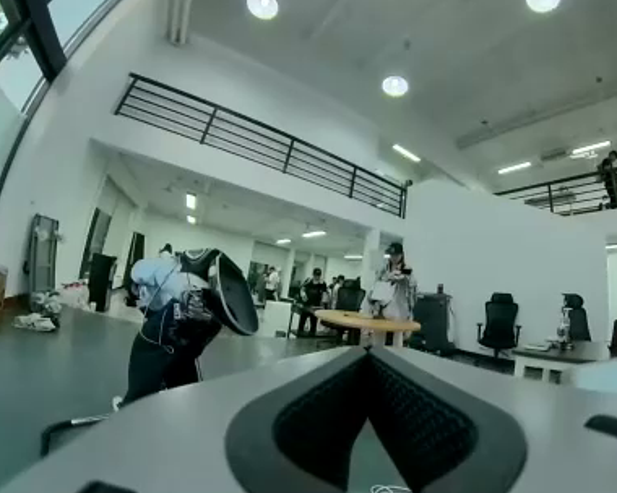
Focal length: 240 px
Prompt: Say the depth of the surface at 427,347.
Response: 368.4 cm.

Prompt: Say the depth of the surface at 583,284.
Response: 229.1 cm.

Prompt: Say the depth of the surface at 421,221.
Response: 502.2 cm.

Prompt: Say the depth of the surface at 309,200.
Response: 461.4 cm.

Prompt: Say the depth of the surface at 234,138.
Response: 413.5 cm.

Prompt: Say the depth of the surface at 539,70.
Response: 310.5 cm.

